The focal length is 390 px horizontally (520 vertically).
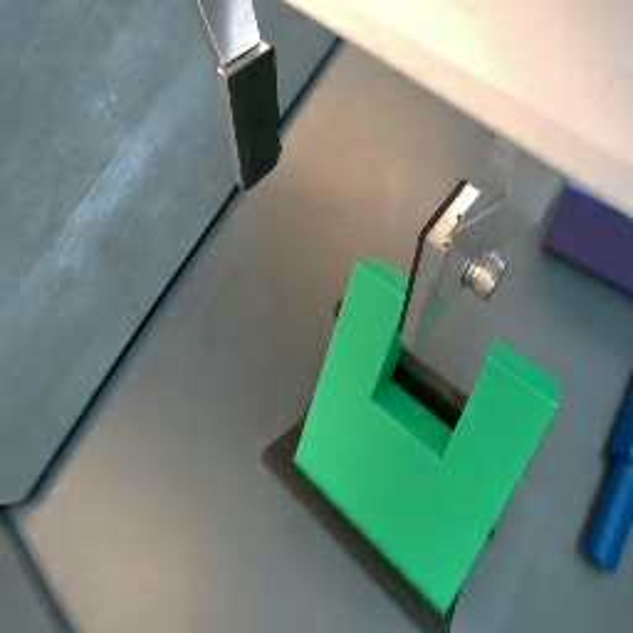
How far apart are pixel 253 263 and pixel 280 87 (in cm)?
13.4

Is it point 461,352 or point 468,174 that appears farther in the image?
point 468,174

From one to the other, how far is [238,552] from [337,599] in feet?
0.22

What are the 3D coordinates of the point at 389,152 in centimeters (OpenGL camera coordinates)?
(6.9, 10.6, -33.1)

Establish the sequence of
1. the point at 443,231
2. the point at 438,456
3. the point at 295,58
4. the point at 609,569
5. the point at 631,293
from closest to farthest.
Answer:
1. the point at 443,231
2. the point at 438,456
3. the point at 609,569
4. the point at 631,293
5. the point at 295,58

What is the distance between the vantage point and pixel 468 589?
220mm

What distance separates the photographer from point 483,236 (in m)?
0.10

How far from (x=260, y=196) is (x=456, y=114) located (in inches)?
6.96

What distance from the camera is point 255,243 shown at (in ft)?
1.07

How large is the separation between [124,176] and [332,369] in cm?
21.6

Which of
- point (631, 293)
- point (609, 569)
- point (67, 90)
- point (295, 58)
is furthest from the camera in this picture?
point (295, 58)

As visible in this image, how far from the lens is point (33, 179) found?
11.20 inches

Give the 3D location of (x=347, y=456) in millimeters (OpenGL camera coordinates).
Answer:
(21, -58, -212)

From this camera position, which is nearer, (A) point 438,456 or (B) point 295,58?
(A) point 438,456

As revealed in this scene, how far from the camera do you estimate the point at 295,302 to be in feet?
0.99

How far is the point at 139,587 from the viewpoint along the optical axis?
0.844ft

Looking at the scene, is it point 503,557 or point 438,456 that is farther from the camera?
point 503,557

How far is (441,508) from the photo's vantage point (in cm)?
18.6

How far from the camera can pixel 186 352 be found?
30.7cm

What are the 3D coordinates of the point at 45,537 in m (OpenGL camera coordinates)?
(-0.194, -0.123, -0.282)

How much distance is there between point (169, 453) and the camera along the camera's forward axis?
283mm

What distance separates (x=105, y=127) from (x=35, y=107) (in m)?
0.05

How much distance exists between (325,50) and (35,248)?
0.28 meters
